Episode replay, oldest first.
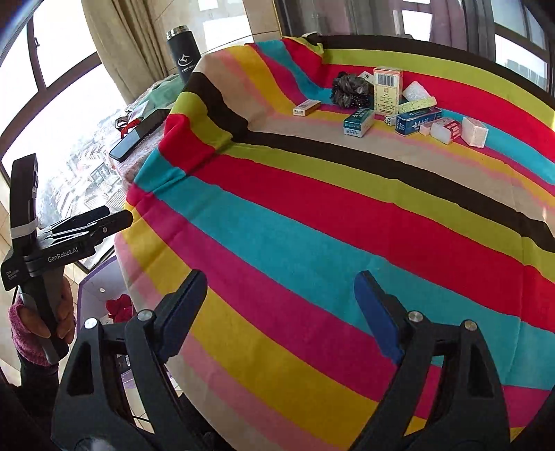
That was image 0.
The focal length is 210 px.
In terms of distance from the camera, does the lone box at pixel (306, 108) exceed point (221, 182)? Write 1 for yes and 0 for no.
1
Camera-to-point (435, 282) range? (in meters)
0.140 m
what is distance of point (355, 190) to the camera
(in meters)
0.235 m
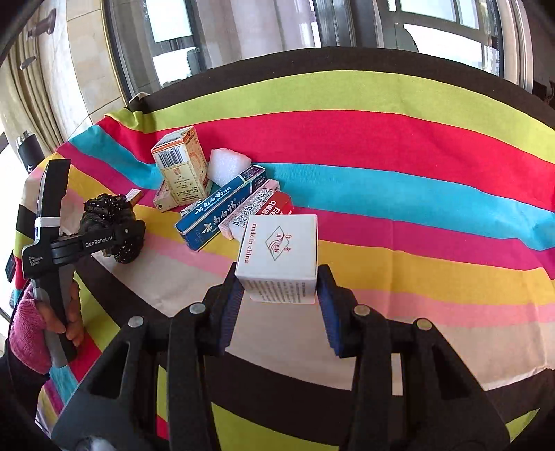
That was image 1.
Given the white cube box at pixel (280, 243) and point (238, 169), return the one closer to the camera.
The white cube box at pixel (280, 243)
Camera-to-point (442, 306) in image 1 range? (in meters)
0.127 m
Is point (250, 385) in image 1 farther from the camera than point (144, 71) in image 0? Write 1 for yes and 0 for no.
0
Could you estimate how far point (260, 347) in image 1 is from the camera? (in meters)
0.134 m
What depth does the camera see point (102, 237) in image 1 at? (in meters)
0.176 m
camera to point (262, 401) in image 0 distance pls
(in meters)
0.116 m
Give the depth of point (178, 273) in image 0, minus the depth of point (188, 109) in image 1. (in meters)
-0.063 m
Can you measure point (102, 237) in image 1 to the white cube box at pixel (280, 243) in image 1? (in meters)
0.206 m
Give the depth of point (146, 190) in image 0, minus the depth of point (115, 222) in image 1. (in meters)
0.107 m
